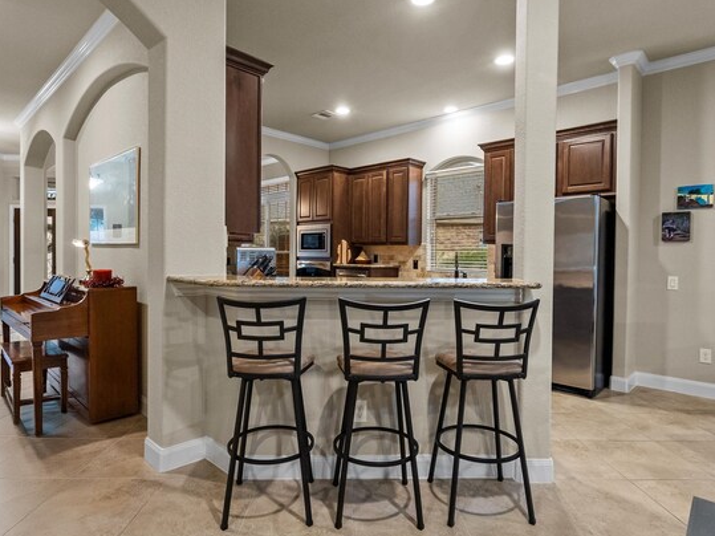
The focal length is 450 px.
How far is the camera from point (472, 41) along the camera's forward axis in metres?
3.85

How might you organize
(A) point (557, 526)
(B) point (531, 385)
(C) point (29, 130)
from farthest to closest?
(C) point (29, 130) → (B) point (531, 385) → (A) point (557, 526)

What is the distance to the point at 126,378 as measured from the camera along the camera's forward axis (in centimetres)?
337

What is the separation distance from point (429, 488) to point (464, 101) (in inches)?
172

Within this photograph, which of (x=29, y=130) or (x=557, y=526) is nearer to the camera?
(x=557, y=526)

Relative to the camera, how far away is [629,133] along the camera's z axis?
4.13 m

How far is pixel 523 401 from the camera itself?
8.22ft

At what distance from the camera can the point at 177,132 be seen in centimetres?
258

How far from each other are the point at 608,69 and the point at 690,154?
44.0 inches

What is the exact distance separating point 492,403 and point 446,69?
331cm

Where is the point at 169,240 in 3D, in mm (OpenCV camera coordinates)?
(-1081, -156, 2570)

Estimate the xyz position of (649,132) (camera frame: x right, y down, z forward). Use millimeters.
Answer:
(2790, -1301, 4322)

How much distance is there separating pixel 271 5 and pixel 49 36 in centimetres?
206

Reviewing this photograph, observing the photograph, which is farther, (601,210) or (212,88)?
(601,210)

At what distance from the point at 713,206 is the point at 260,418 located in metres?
4.19

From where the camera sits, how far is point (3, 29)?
146 inches

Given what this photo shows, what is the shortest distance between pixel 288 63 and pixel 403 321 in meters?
3.05

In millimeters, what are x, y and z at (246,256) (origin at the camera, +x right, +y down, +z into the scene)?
(-1036, -105, 4164)

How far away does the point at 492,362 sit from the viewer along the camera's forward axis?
224cm

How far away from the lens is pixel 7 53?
4.16 m

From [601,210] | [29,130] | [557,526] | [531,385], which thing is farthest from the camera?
[29,130]

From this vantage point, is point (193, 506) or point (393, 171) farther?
point (393, 171)

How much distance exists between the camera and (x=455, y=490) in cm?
213
